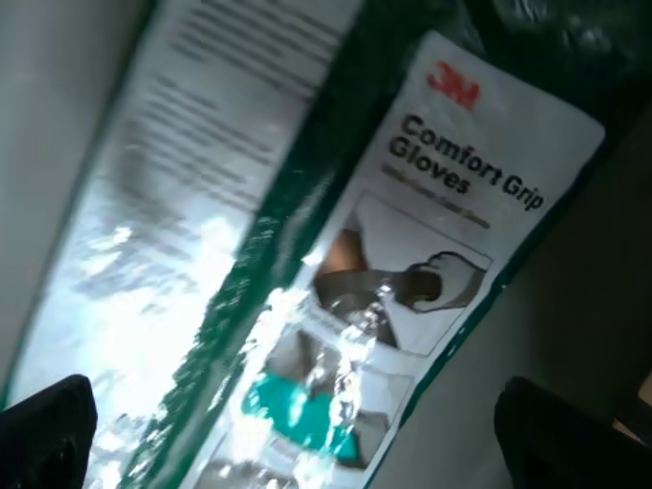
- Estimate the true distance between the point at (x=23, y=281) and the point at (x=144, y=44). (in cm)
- 9.4cm.
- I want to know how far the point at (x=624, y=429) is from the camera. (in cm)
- 14.6cm.
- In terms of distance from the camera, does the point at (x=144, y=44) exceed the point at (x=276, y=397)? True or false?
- False.
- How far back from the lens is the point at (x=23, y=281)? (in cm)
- 15.0cm.
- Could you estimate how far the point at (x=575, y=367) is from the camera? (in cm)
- 15.6cm.
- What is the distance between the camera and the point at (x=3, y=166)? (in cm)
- 14.2cm.
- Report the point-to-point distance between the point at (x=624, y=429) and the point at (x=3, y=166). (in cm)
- 22.2cm.
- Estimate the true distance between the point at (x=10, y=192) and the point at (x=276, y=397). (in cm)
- 11.7cm.
